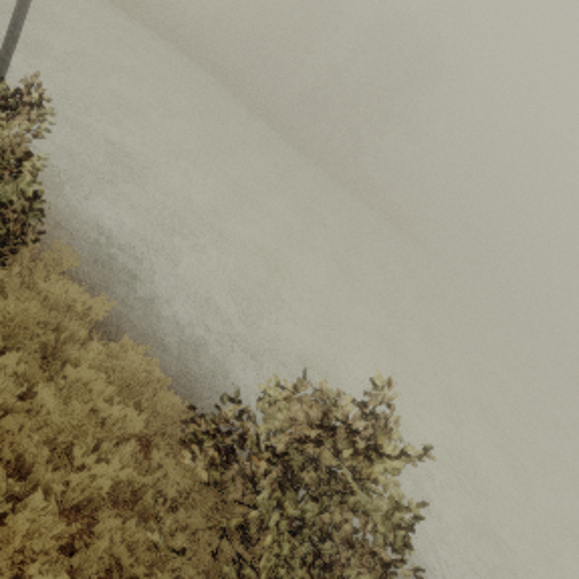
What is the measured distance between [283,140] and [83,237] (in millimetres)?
33794

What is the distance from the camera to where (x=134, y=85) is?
23.4m

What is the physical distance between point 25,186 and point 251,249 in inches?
456

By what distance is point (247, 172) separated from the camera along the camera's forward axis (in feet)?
86.9

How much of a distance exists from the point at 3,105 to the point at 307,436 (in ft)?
15.1

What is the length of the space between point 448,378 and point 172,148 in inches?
516

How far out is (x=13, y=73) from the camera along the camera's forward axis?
1441 cm

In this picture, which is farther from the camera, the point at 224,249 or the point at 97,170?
the point at 224,249

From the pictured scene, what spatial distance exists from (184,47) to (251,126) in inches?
317

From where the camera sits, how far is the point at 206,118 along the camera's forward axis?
2942 centimetres

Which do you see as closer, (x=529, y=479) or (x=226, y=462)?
(x=226, y=462)

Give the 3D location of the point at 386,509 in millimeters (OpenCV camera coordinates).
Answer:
(844, 1879, 6090)

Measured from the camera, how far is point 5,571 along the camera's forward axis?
16.9ft

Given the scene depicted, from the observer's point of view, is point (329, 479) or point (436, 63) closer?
point (329, 479)

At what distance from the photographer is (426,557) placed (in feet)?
37.8

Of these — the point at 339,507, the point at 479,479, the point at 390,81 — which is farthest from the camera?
the point at 390,81

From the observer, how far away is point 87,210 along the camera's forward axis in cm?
1178

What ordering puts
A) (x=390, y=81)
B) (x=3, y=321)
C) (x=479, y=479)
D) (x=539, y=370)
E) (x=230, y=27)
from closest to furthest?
(x=3, y=321) → (x=479, y=479) → (x=539, y=370) → (x=390, y=81) → (x=230, y=27)

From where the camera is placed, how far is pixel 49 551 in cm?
567

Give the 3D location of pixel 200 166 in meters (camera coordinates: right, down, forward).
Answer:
(-3.03, -4.28, 21.44)
